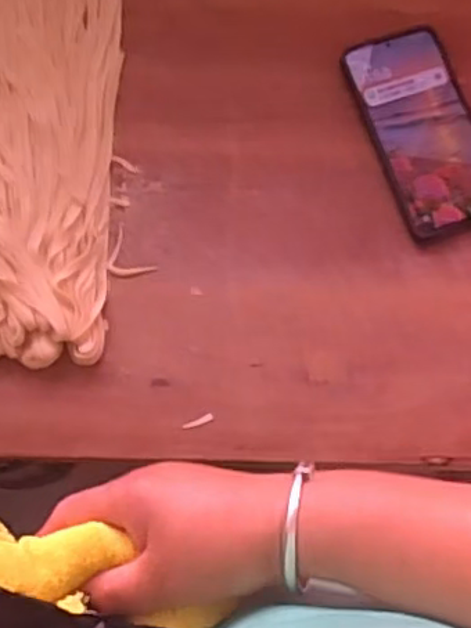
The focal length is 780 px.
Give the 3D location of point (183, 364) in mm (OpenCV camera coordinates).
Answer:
(-37, 37, 562)

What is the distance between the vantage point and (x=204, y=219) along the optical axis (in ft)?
1.95

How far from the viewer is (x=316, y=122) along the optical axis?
621mm

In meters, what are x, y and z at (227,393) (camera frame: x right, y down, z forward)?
(-0.005, 0.057, 0.557)

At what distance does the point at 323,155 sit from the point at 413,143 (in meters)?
0.07

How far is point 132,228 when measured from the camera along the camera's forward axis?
1.940 feet

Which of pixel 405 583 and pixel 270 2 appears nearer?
pixel 405 583

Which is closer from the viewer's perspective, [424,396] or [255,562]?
[255,562]

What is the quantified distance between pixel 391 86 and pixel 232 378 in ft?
0.84

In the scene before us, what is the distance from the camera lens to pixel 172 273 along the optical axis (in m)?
0.58

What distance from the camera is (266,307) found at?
57.5cm

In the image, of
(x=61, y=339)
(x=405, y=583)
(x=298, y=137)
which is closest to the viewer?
(x=405, y=583)

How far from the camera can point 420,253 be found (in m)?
0.59

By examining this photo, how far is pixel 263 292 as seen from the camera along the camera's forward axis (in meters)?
0.58

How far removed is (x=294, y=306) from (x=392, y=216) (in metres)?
0.10

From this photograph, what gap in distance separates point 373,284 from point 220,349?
12.3 cm

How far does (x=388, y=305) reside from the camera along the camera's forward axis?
1.897 ft

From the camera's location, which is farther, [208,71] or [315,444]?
[208,71]

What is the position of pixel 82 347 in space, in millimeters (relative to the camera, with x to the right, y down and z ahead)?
(-106, 24, 543)

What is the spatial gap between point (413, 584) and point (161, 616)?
0.376 feet

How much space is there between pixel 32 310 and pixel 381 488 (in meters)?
0.31

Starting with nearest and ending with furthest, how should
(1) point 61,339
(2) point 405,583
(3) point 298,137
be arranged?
(2) point 405,583 → (1) point 61,339 → (3) point 298,137

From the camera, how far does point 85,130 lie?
603mm
